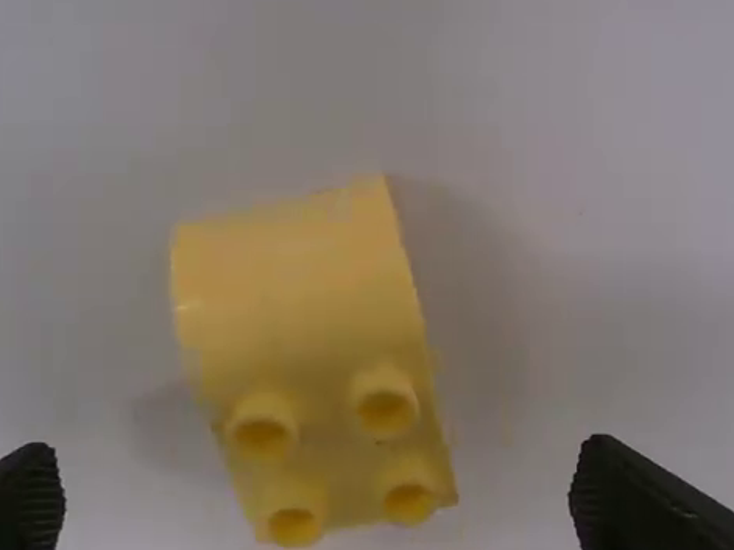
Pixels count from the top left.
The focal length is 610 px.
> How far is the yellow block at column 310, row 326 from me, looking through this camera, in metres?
0.079 m
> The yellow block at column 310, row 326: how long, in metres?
0.050 m
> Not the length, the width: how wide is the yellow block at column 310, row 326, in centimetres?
3.1 cm
